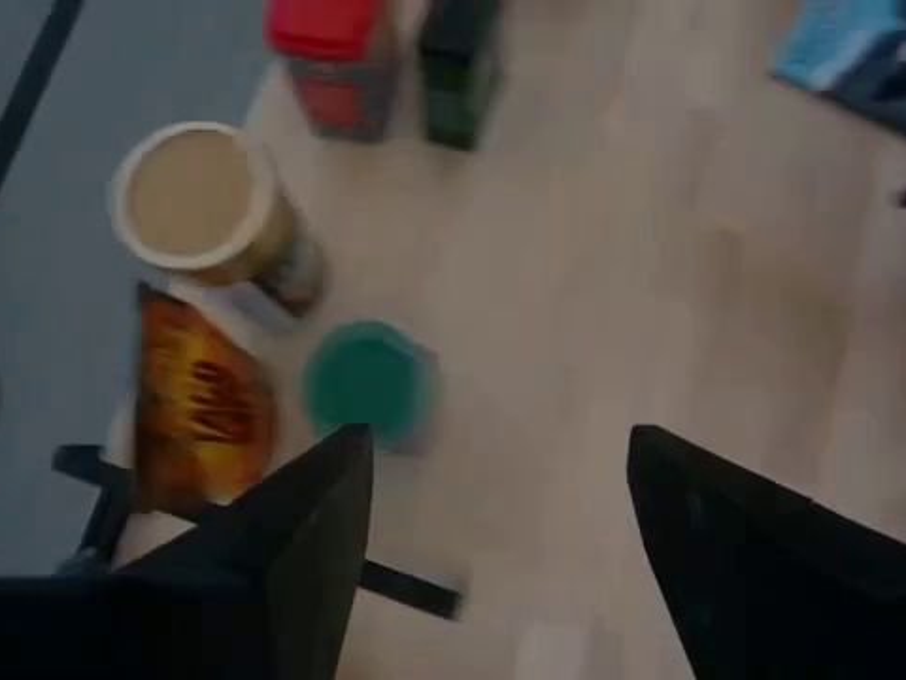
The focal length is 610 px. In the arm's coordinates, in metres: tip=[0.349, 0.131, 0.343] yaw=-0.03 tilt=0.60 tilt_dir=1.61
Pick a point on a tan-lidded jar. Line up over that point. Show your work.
Tan-lidded jar: at (199, 199)
Spot straight below the gripper: (486, 490)
Gap right in the picture ≈ -0.101 m
Gap up in the picture ≈ 0.093 m
Picture right, in the arm's axes = (cos(yaw), sin(yaw)) = (cos(-0.03), sin(-0.03)) = (1.000, -0.030)
Picture up, in the arm's axes = (-sin(yaw), cos(yaw)) = (0.030, 1.000)
Move = gap right × picture right + gap up × picture up = -0.101 × (1.000, -0.030) + 0.093 × (0.030, 1.000) = (-0.098, 0.096) m
New position = tip + move = (0.349, 0.131) + (-0.098, 0.096) = (0.251, 0.227) m
Length of the move = √((-0.098)² + 0.096²) = 0.137 m
Already lined up (within 0.02 m)? 0.137 ≥ 0.02, so no
